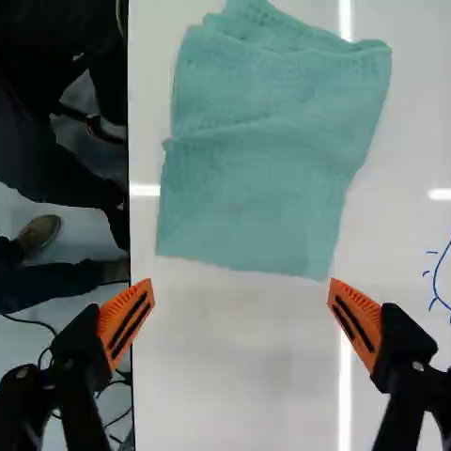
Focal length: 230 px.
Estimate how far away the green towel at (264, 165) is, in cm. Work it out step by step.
Physical size ≈ 23.8 cm
Endpoints: (244, 268), (293, 18)
Size in the image = sqrt((293 - 244)^2 + (268 - 18)^2) = 255 px
Depth = focal length * physical size / size in the image = 230 * 23.8 / 255 = 21.5 cm
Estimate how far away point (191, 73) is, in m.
0.200
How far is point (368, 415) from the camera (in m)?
0.214
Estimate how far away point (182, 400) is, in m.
0.214
